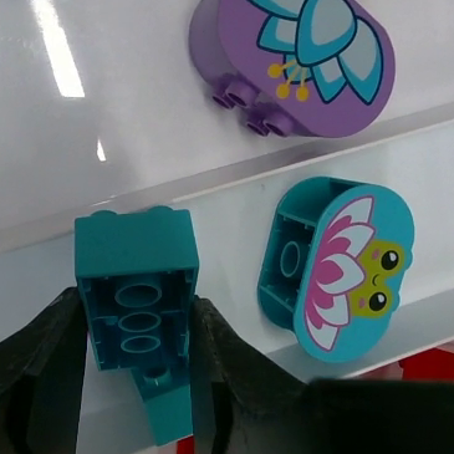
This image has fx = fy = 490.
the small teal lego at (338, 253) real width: 4.8 cm.
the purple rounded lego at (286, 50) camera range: 14.3 cm.
